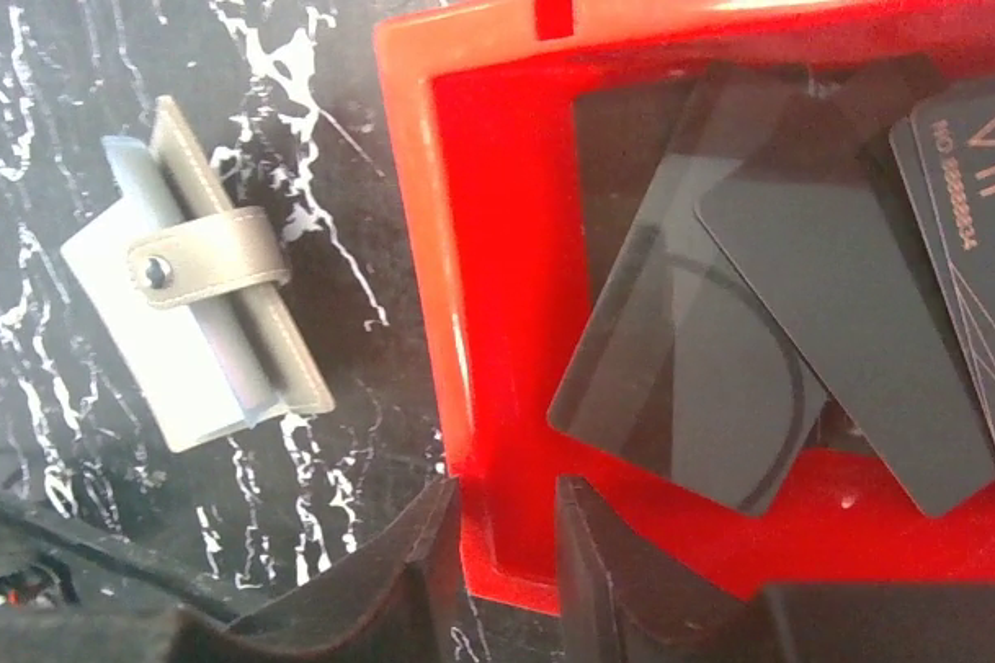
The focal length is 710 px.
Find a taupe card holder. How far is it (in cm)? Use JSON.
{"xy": [175, 260], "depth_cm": 19.7}
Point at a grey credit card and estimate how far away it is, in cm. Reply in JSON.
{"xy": [806, 216], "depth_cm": 14.3}
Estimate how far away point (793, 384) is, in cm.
14.9
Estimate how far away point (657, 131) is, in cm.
16.3
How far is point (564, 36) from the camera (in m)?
0.107
